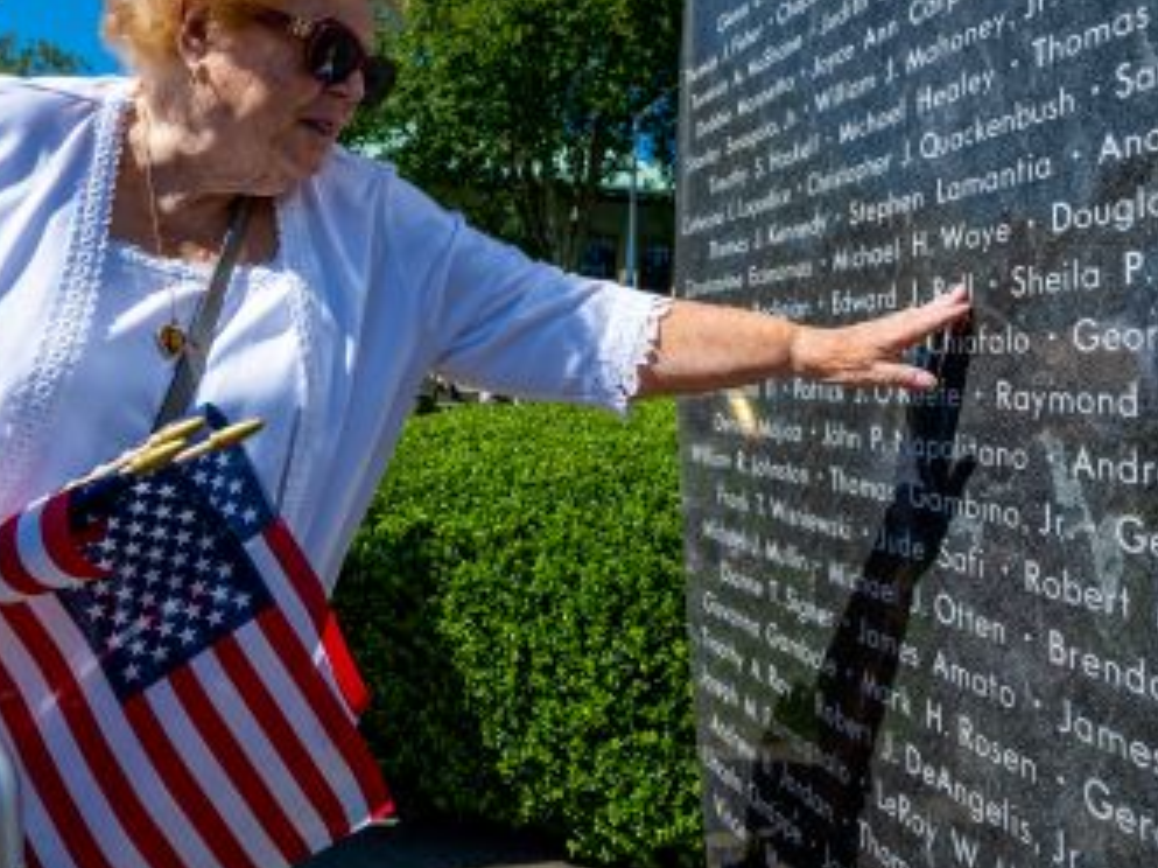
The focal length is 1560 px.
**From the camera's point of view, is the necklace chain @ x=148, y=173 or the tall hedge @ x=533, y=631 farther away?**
The tall hedge.

